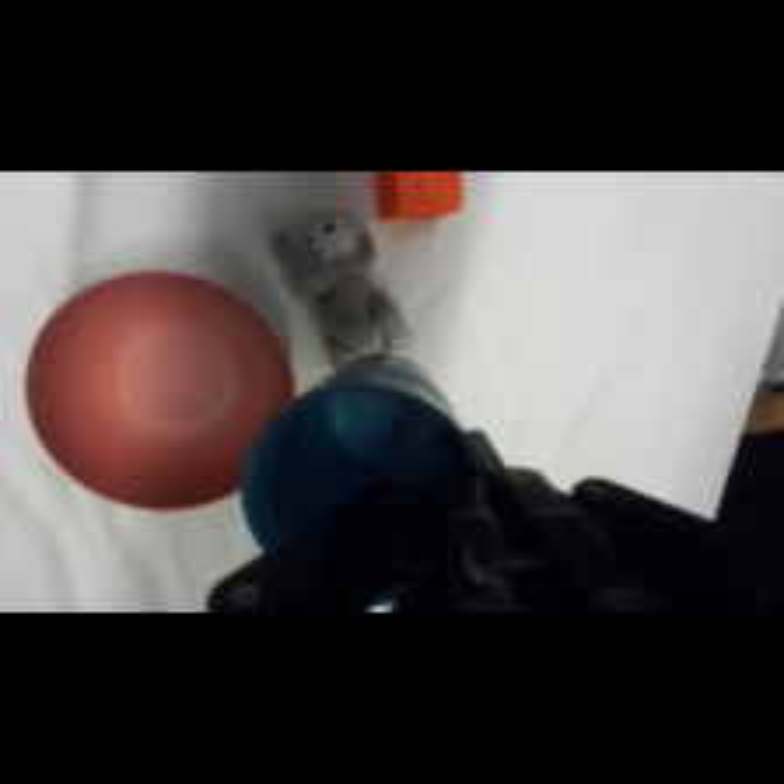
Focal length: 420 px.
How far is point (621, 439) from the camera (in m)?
0.52
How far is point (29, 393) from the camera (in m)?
0.28
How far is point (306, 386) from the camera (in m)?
0.39
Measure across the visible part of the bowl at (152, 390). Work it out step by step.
Real span ≈ 16.9 cm
Edges: (94, 487), (212, 289)
Apparent span = √((212 - 94)² + (487 - 289)²) = 230 px
